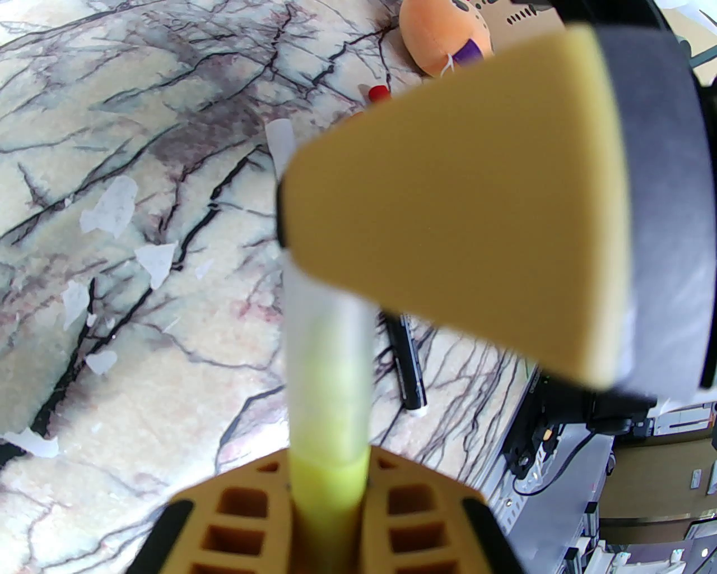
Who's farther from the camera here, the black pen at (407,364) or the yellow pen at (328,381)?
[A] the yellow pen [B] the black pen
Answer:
[B]
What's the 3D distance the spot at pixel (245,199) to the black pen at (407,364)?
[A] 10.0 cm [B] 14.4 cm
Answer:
[B]
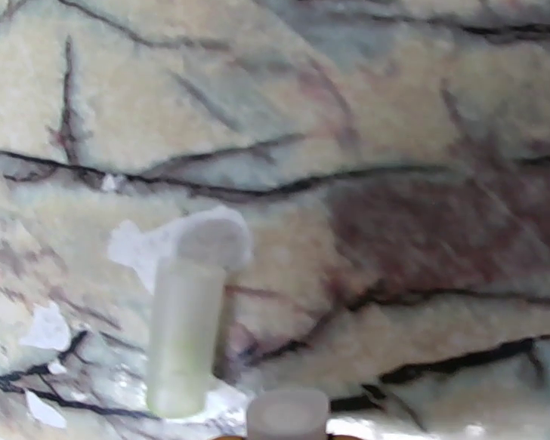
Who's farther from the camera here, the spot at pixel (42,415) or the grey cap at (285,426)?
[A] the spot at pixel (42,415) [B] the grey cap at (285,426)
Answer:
[A]
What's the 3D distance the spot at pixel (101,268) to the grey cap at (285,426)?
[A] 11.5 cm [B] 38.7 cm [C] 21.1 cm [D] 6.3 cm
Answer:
[D]
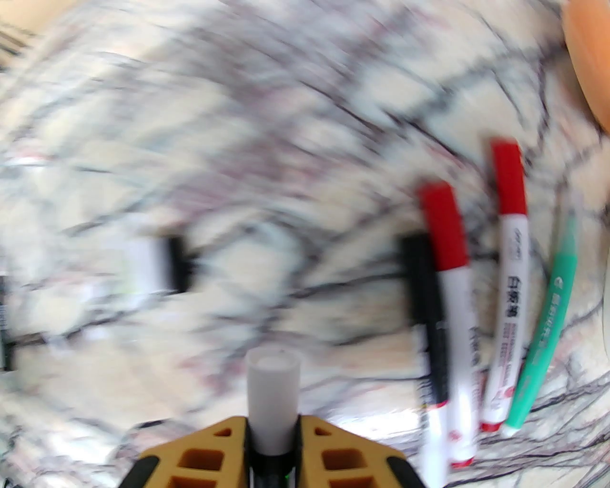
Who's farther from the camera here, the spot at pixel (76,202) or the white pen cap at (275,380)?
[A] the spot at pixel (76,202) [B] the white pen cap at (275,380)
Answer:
[A]
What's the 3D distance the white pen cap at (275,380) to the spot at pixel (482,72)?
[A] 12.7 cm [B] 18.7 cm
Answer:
[B]
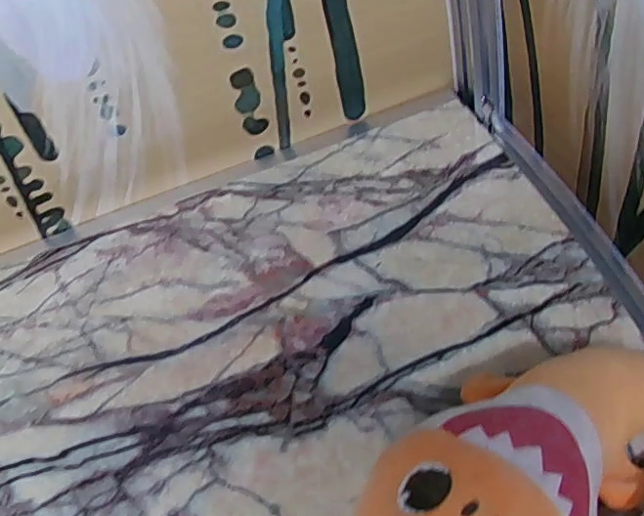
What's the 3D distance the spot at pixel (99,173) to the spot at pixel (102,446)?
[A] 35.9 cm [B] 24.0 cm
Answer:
[B]
